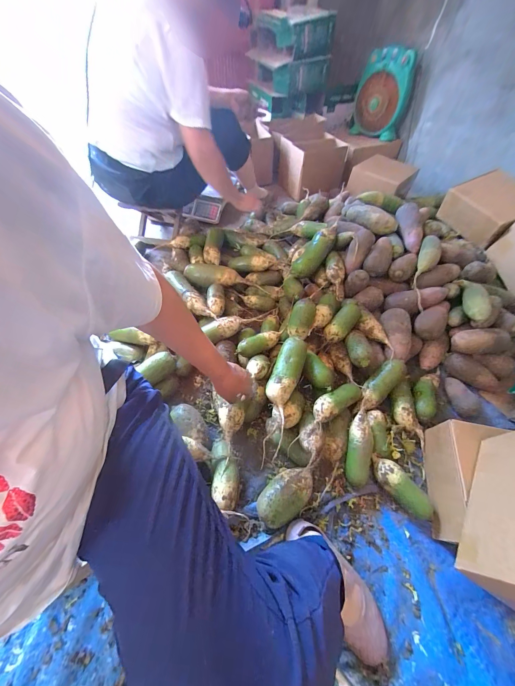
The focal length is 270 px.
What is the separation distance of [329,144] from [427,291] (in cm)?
89.9

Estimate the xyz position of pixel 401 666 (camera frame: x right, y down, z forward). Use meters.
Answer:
(0.248, 0.558, 0.466)

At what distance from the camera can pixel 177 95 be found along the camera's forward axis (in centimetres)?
67.4

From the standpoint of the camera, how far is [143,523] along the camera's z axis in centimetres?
27.2

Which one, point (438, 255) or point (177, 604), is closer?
point (177, 604)

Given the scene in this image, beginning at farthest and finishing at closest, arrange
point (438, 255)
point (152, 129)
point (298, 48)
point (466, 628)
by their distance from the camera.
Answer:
point (298, 48) > point (438, 255) > point (152, 129) > point (466, 628)

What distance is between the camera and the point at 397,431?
27.14 inches

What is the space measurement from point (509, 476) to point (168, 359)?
2.388ft

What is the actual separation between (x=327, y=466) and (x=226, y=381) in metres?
0.353

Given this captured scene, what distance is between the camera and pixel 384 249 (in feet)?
2.805

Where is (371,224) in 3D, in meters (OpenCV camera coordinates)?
(0.402, -0.418, 0.952)

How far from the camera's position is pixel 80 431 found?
20.8 centimetres

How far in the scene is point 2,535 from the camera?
6.86 inches

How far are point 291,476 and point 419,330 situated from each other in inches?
22.19

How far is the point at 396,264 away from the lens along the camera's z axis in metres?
0.866

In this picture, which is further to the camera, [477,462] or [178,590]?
[477,462]

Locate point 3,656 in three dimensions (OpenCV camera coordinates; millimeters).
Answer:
(-432, 533, 461)

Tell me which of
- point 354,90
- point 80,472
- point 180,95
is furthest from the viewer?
point 354,90

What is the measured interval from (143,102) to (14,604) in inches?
38.02

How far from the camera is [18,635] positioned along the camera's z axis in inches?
18.79

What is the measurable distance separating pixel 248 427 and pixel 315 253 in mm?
622

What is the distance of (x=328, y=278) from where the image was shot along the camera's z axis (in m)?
0.891

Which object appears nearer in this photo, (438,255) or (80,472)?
(80,472)
